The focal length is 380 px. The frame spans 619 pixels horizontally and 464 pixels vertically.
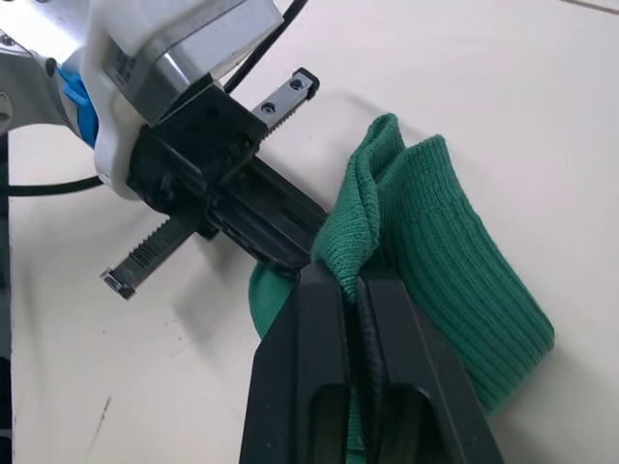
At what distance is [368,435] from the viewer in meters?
0.06

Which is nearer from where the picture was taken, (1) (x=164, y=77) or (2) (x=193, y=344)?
(1) (x=164, y=77)

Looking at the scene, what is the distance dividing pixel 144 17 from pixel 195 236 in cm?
13.6

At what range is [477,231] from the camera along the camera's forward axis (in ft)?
0.35

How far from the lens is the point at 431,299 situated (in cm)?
10.3

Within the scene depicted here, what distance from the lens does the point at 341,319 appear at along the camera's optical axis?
0.07 m

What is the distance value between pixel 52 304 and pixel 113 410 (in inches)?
3.37

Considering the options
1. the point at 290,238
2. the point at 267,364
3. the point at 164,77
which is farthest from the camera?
the point at 290,238

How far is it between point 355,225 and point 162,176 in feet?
0.27

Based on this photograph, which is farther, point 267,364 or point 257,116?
point 257,116

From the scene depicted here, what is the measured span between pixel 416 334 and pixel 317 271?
2.5 cm

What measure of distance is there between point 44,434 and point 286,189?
161 mm

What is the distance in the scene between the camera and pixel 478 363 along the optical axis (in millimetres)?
100

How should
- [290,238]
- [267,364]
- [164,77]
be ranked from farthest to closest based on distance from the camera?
[290,238]
[164,77]
[267,364]

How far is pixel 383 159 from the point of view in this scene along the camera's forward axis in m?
0.12

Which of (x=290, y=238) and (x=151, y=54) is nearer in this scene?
(x=151, y=54)

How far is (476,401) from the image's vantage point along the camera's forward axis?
0.06 m

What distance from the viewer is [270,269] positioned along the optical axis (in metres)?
0.14

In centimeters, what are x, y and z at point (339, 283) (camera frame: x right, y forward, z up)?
(0.6, 7.5, -1.0)

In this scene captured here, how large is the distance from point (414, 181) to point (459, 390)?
6.1 centimetres

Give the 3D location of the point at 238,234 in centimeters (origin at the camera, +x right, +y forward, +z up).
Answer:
(-2.7, 14.4, -0.1)

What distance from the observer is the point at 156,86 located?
0.303 ft

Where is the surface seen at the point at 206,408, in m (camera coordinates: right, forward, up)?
(-0.043, 0.160, -0.076)
